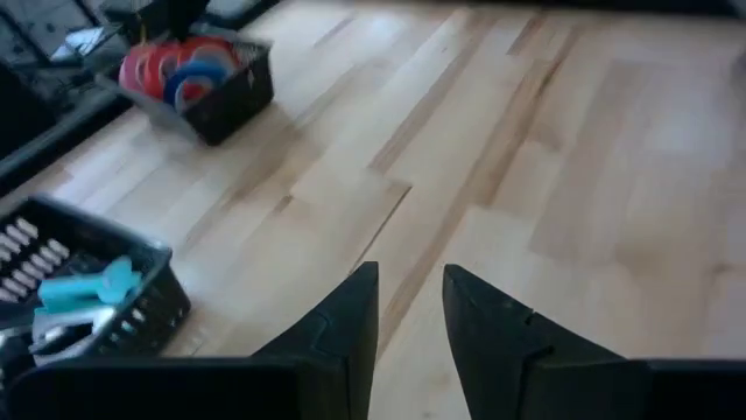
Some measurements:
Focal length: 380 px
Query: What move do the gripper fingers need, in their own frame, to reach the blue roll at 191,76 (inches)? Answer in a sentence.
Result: Head 7.2 in to the left, 2.2 in up and 10.8 in forward.
